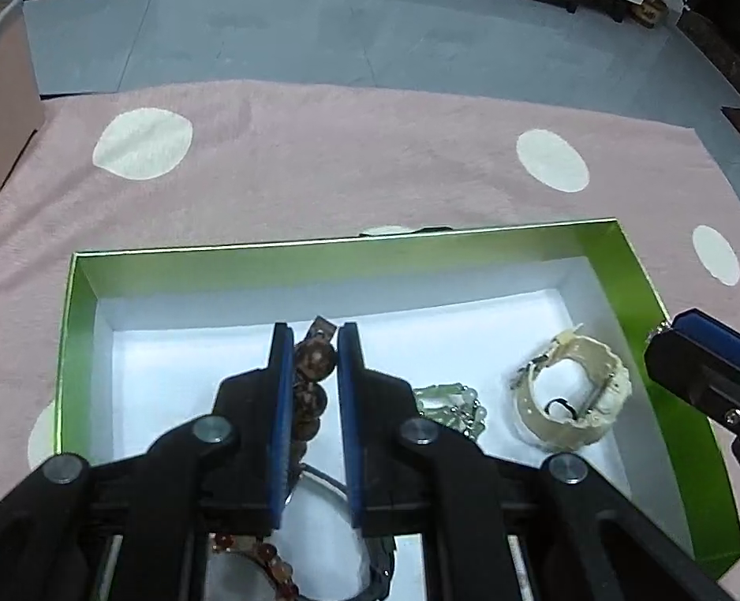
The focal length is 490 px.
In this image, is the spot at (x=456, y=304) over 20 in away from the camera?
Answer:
no
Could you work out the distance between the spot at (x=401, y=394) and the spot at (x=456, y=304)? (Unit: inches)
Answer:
7.4 in
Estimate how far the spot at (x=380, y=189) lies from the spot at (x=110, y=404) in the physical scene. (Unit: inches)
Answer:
Roughly 8.4 in.
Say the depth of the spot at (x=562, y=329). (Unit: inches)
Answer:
Close to 11.5 in.
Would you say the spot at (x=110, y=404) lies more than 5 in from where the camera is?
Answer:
yes
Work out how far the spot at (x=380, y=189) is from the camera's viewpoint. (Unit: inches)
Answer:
Looks like 12.5 in.
